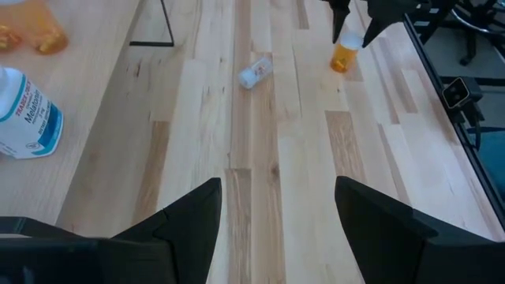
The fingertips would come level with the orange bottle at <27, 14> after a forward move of 6.8 in.
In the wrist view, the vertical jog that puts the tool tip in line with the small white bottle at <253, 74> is 0.7 in up.
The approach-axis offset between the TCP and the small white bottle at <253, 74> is 15.0 in.
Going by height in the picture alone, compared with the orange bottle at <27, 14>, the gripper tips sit lower.
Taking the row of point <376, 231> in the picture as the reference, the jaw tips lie above it.
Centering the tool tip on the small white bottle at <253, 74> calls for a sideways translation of 0.5 in left.
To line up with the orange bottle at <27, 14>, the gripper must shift left.
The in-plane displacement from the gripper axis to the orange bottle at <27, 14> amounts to 9.0 in left and 3.5 in up.
